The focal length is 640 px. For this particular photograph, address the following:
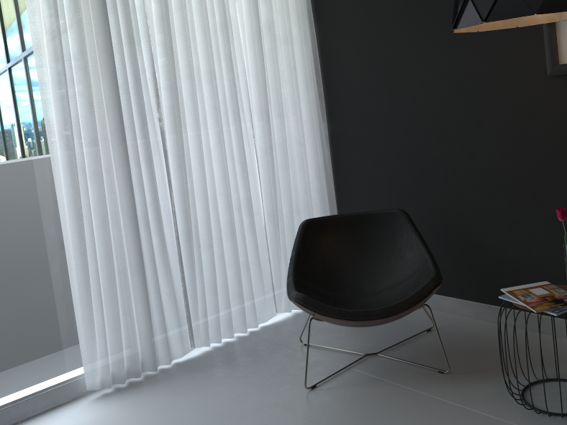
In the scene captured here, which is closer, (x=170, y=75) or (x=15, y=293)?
(x=15, y=293)

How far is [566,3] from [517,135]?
113 cm

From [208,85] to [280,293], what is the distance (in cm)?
138

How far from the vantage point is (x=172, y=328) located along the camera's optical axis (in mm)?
3625

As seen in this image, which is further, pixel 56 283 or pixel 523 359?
pixel 56 283

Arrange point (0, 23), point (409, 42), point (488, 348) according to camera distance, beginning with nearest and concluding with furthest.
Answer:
point (0, 23) → point (488, 348) → point (409, 42)

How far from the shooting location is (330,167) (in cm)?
430

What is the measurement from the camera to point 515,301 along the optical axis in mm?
2613

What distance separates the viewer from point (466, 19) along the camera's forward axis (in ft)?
7.62

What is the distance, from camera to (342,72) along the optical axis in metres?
4.04

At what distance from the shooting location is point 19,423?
320 cm

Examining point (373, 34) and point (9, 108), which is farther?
point (373, 34)

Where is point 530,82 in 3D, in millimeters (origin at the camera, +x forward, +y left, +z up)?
(3064, -1232, 646)

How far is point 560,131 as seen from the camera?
3.01 metres

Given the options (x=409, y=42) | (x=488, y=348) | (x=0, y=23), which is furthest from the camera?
(x=409, y=42)

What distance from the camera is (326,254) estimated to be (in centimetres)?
356

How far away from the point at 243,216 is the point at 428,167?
115 centimetres

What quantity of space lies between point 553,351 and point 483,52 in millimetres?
1540

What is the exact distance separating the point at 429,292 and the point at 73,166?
1808mm

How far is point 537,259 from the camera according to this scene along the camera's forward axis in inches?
129

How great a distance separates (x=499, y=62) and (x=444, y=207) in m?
0.90

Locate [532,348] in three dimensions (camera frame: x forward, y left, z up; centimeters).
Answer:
(319, -124, -67)

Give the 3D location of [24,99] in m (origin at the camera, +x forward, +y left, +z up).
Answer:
(3.15, 1.27, 0.56)
